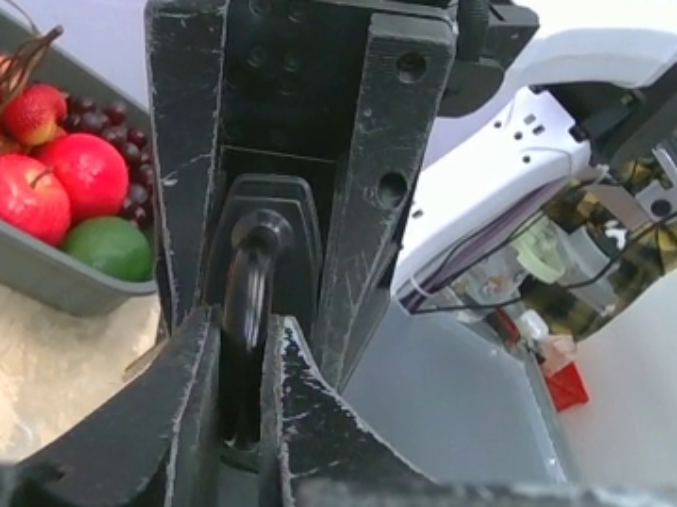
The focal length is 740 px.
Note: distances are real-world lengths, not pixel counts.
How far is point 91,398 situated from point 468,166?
12.43 inches

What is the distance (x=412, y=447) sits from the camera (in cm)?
74.8

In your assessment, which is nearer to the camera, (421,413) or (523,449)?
(421,413)

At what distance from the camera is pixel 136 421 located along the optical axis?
8.9cm

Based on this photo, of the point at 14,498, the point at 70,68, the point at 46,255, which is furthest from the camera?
the point at 70,68

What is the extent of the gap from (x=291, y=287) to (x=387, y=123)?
0.05 m

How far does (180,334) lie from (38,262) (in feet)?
1.31

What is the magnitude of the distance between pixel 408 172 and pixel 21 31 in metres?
0.55

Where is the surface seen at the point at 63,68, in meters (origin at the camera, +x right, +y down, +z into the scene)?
(-0.252, -0.169, 0.647)

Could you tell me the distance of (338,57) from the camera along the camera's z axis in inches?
7.49

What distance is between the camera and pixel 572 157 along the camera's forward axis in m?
0.53

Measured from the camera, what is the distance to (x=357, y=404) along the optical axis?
28.64 inches

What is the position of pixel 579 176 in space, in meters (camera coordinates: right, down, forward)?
(0.181, -0.059, 0.565)

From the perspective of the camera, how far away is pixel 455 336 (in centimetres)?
100.0

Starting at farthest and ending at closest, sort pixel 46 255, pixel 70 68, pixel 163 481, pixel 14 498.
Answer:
pixel 70 68 → pixel 46 255 → pixel 163 481 → pixel 14 498

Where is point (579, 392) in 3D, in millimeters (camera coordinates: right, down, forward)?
(968, 558, 3075)

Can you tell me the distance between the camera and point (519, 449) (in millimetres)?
914

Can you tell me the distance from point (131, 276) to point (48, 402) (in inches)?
4.21

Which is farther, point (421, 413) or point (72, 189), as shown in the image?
point (421, 413)

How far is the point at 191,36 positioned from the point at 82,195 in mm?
388

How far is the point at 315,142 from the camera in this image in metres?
0.20

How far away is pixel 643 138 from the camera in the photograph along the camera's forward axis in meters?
0.52

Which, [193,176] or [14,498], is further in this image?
[193,176]
